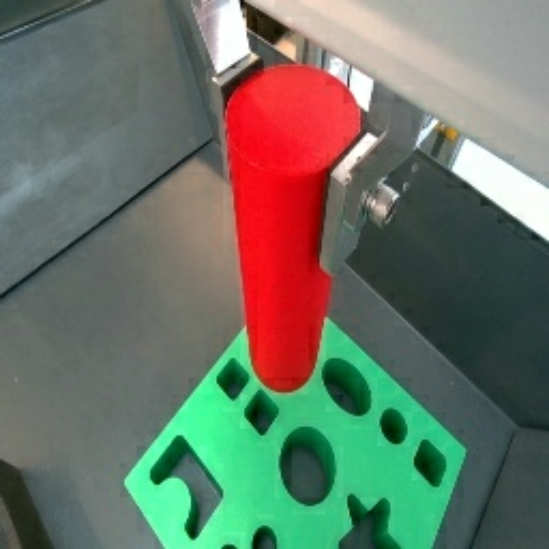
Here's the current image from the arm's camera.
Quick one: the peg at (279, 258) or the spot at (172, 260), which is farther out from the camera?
The farther one is the spot at (172, 260).
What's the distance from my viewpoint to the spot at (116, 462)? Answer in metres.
It's 0.350m away.
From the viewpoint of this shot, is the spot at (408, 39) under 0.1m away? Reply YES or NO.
YES.
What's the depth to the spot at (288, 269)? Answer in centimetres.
Its depth is about 14.3cm.
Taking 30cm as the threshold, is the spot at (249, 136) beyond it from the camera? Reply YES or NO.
NO.
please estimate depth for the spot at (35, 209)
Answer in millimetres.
It's 445mm away.
